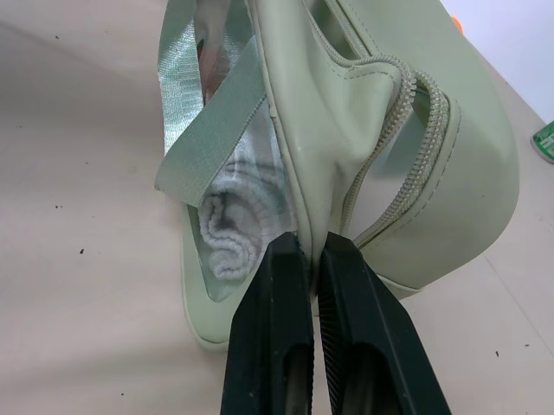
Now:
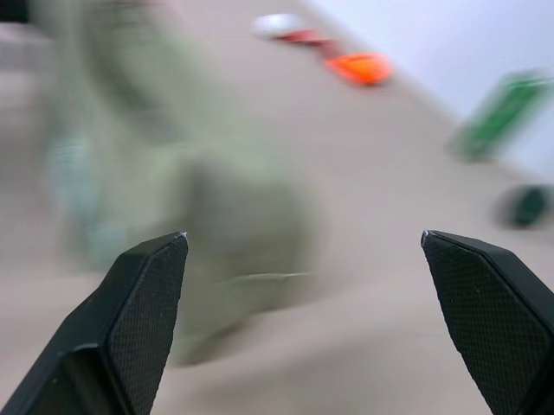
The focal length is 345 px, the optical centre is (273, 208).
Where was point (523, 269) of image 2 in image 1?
on the gripper
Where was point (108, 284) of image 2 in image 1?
on the gripper
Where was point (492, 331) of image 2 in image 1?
on the gripper
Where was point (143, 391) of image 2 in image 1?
on the gripper
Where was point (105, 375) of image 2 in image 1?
on the gripper
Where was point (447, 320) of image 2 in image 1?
on the gripper
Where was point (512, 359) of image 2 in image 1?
on the gripper
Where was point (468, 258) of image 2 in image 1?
on the gripper
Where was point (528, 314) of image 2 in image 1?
on the gripper
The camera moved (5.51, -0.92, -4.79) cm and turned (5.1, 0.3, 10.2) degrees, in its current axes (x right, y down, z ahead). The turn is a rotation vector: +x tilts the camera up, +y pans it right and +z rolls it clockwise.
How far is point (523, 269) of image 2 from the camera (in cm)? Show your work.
Match in image 1: it moves with the camera, so can't triangulate
Depth by eye ≈ 7.1 cm
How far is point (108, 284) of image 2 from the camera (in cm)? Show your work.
Match in image 1: it moves with the camera, so can't triangulate
Depth by eye ≈ 6.8 cm
